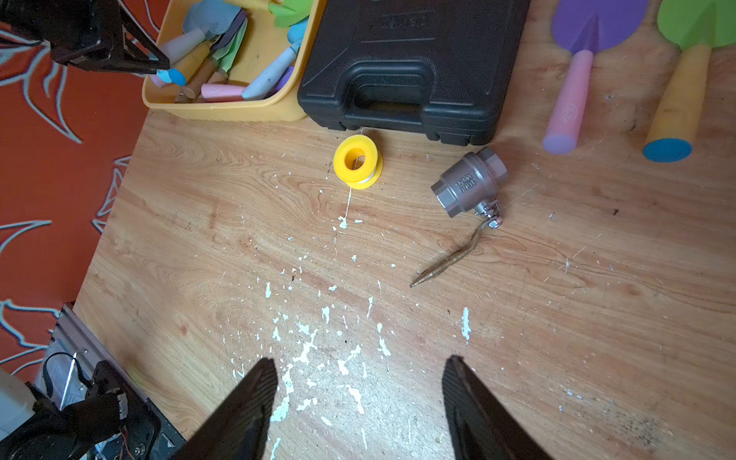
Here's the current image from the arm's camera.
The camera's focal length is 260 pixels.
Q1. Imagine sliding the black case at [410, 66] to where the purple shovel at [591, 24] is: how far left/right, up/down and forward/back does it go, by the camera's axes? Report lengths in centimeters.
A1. right: 18.2cm, then up: 3.6cm, then back: 0.5cm

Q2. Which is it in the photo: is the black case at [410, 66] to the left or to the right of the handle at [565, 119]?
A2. left

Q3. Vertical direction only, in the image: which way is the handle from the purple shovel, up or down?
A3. down

